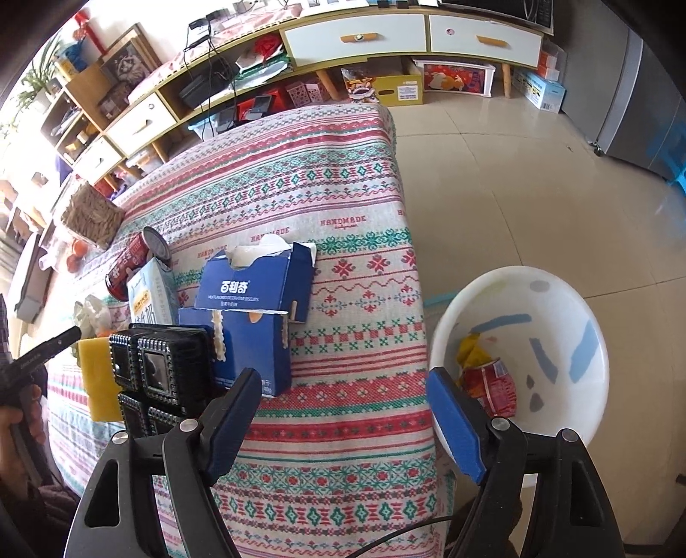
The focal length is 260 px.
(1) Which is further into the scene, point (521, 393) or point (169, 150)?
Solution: point (169, 150)
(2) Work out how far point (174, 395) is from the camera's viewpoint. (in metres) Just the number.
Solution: 0.144
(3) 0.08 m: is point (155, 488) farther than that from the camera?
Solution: Yes.
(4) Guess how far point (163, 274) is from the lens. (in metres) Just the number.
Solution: 0.225
